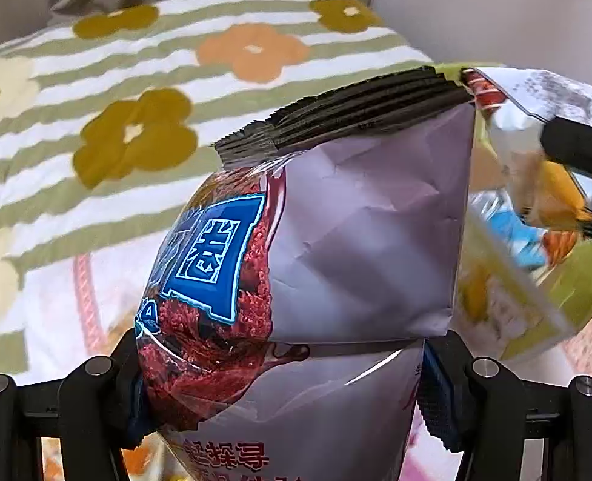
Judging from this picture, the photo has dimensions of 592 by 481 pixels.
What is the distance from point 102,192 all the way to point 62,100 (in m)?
0.338

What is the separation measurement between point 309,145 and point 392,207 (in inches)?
0.87

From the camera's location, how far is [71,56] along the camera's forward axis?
2.558 ft

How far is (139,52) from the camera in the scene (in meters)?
0.828

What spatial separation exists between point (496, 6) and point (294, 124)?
1.142m

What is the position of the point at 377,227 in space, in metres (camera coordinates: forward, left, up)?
(0.065, -0.014, 0.002)

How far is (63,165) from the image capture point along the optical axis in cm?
60.5

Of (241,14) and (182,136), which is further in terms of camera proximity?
(241,14)

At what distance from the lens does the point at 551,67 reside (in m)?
0.751

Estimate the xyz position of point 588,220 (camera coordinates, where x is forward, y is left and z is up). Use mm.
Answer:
(128, -129, 5)

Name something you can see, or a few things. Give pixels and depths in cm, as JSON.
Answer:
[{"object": "pink-patterned cloth", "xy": [80, 288], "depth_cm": 32.7}, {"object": "blue label", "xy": [220, 257], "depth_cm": 7.4}, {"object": "green-striped flower blanket", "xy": [50, 154], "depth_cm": 61.5}]

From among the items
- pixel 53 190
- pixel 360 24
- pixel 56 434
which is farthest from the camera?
pixel 360 24

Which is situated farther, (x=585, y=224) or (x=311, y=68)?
(x=311, y=68)

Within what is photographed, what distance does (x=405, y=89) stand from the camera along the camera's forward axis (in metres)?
0.068

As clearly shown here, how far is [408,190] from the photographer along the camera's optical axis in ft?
0.214

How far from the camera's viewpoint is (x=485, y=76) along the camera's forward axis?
0.175 metres

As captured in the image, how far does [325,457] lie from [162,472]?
234 mm

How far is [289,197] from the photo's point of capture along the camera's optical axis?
0.072m
